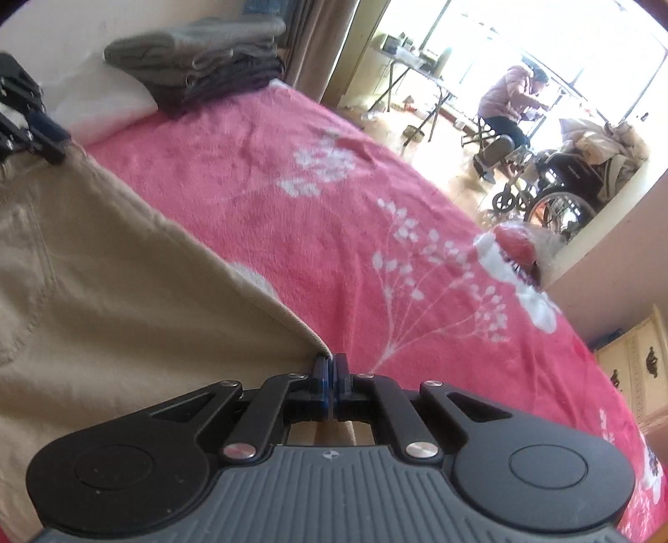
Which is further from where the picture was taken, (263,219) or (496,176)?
(496,176)

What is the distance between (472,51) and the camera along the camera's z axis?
6.117 ft

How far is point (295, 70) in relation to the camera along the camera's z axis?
1231 mm

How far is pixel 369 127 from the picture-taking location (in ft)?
5.46

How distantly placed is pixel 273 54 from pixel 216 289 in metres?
0.44

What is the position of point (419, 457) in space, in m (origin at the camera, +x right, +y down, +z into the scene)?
(0.017, 0.034, 0.054)

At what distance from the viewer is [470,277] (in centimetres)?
33.8

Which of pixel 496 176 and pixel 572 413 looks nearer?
pixel 572 413

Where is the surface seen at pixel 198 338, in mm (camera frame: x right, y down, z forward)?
(-69, 26, 146)

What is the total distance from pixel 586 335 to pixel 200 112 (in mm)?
1625

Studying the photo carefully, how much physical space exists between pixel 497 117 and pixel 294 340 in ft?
8.16

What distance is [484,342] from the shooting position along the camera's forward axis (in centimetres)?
29.3

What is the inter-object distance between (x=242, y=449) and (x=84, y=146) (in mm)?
390

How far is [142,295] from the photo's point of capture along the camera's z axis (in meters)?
0.15

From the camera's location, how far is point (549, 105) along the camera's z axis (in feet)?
5.53

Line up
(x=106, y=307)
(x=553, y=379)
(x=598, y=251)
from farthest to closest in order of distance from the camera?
1. (x=598, y=251)
2. (x=553, y=379)
3. (x=106, y=307)

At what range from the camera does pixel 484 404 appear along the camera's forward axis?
7.3 centimetres

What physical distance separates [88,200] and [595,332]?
1.67 meters

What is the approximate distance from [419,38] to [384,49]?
1.610 feet

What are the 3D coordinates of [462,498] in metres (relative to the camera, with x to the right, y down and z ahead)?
(0.023, 0.037, 0.042)

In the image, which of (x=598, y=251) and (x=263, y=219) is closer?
(x=263, y=219)

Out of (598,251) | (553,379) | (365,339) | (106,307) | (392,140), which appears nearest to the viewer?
(106,307)

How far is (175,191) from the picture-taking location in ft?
0.86
